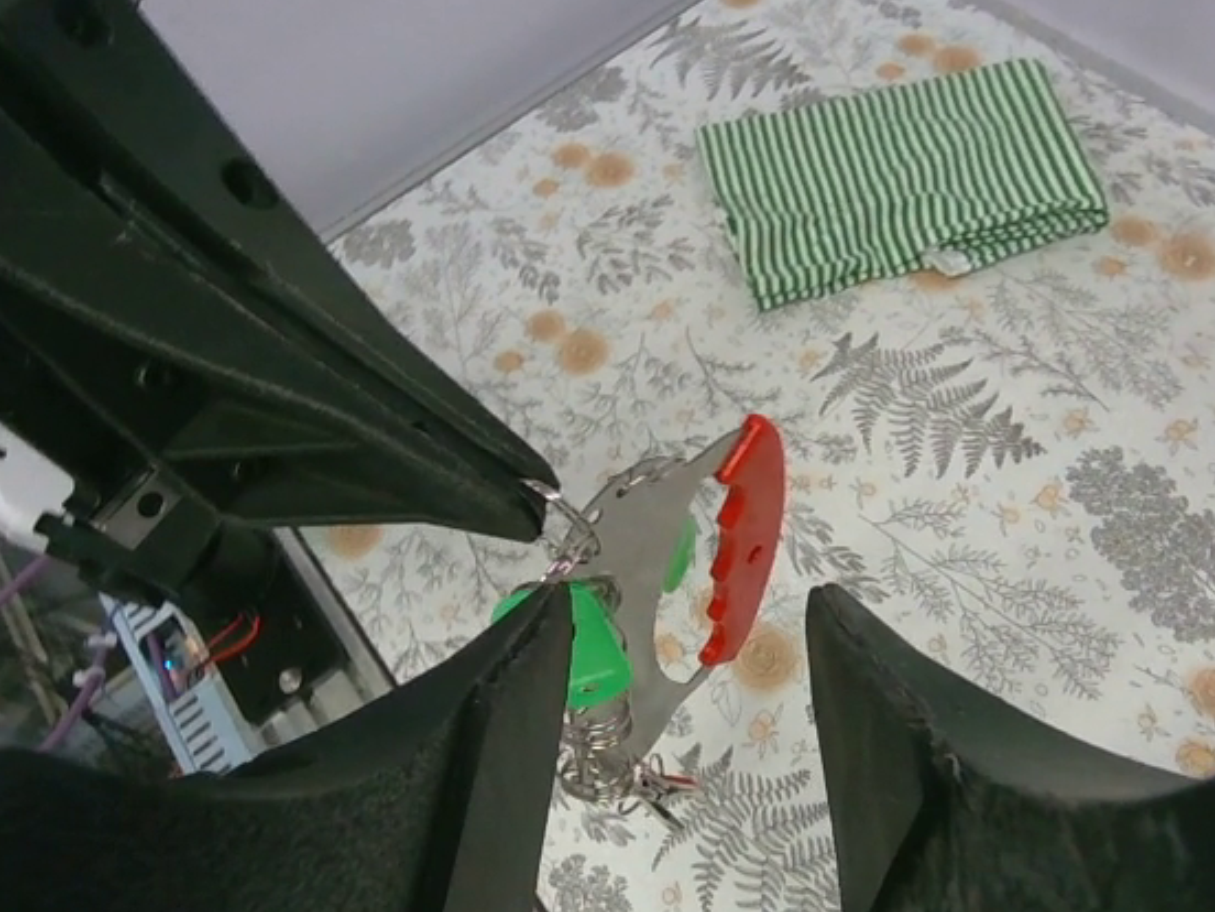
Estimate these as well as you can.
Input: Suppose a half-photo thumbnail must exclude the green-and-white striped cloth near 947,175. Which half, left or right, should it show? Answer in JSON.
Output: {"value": "left"}
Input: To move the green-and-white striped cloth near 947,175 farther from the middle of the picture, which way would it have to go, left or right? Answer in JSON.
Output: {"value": "right"}
